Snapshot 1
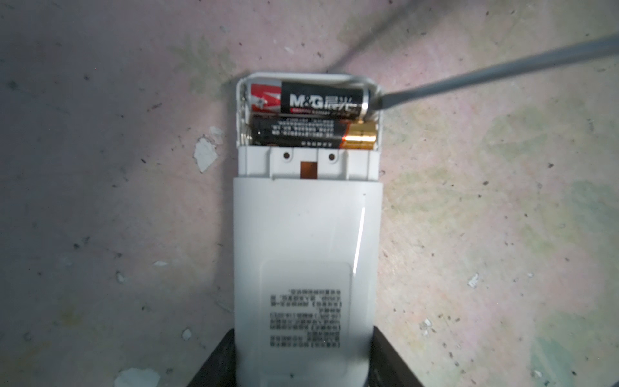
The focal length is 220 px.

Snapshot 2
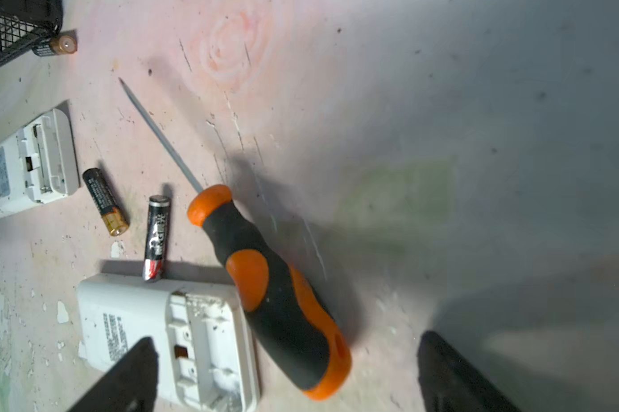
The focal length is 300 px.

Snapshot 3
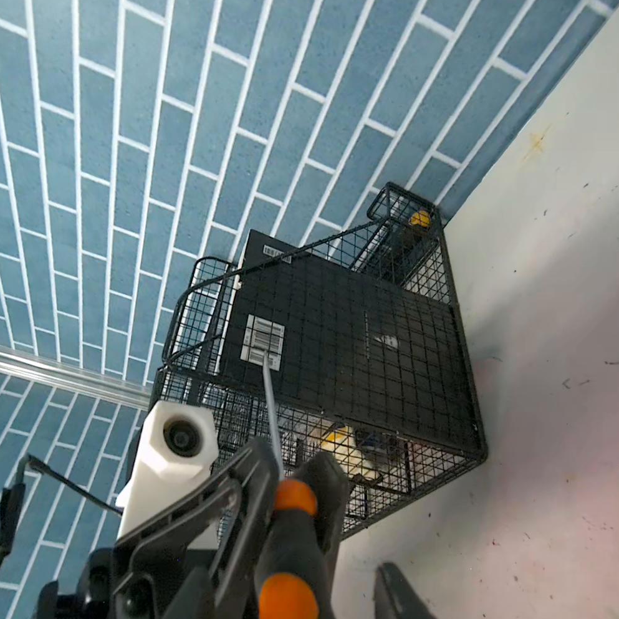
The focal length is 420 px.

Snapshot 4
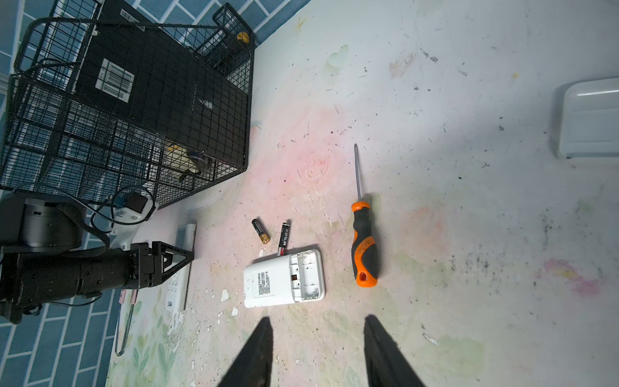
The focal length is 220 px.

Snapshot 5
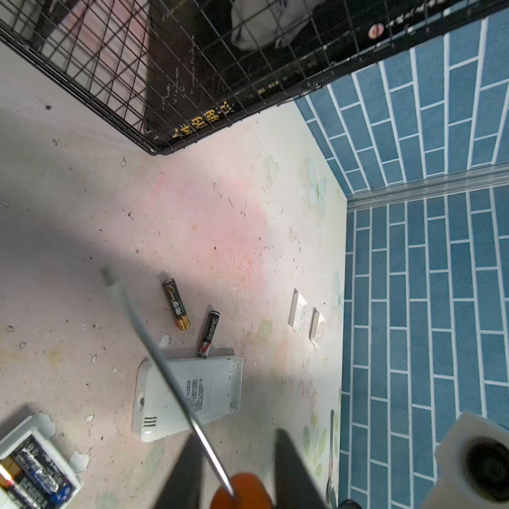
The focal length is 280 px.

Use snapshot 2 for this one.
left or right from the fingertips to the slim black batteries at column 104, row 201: left
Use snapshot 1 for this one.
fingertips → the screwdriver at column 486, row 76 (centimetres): 14.0
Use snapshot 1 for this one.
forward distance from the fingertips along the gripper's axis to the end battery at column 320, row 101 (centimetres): 2.3
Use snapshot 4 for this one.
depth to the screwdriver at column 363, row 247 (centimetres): 21.2
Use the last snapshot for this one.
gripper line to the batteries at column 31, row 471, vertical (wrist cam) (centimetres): 6.6 down
